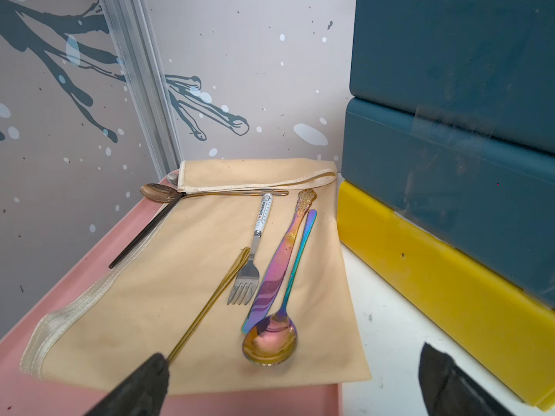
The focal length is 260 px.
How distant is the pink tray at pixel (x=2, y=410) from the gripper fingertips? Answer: ~0.225 m
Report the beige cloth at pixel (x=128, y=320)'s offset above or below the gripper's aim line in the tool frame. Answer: down 0.086 m
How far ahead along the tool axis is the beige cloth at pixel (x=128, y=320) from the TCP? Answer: ~0.097 m
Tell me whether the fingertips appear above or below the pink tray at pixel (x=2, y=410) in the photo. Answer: above
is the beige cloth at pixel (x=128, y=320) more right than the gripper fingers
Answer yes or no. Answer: no
